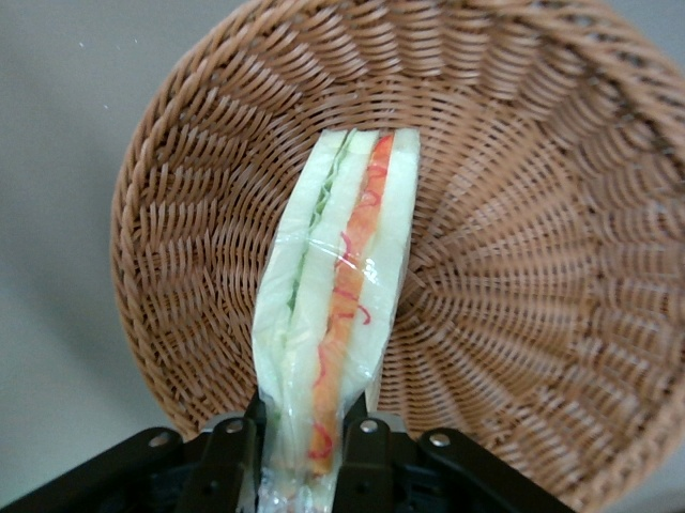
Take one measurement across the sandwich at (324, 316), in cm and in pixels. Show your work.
True size ≈ 5.0 cm
Edge pixels: (256, 302), (390, 331)
Apparent size = sqrt((390 - 256)^2 + (331 - 302)^2) = 137 px
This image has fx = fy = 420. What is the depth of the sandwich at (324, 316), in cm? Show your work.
Distance = focal length * true size / apparent size = 420 * 5.0 / 137 = 15.3 cm
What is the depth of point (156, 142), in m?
0.196
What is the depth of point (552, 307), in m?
0.222
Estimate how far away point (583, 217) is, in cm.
21.1
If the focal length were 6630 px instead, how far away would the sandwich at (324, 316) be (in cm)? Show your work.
Distance = focal length * true size / apparent size = 6630 * 5.0 / 137 = 242.0 cm
